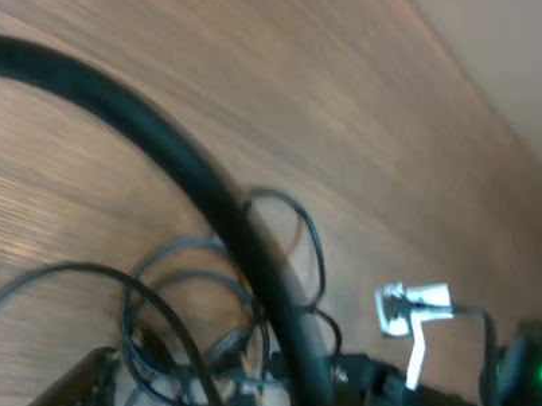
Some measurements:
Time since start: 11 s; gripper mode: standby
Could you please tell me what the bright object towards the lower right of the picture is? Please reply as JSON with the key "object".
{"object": "small white tag-like piece attached to a thin dark cable"}
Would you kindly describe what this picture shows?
The picture is a blurry close-up of tangled dark cables and a small white piece over a brown wood-grain surface.
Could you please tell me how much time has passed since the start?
11 s have passed since the start.
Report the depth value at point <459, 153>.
605 millimeters
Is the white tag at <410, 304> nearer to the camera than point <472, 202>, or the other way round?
the white tag at <410, 304>
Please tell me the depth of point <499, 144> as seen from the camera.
682 millimeters
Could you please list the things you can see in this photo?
I can see a thick black curved cable, several thin dark cables, a small white tag-like piece, some dark objects along the bottom, and a brown wood-grain surface.
